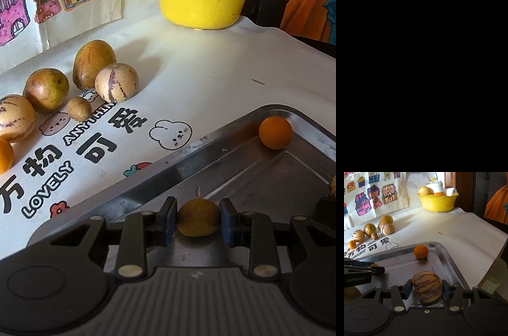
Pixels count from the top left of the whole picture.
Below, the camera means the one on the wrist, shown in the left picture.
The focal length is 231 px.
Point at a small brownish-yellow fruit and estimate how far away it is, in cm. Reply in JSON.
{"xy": [198, 217], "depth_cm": 13.6}
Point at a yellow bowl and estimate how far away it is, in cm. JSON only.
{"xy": [202, 8], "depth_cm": 36.0}
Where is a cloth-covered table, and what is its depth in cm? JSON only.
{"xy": [227, 63], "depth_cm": 33.4}
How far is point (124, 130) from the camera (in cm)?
22.4
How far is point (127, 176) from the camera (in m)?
0.189
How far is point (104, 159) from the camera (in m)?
0.198
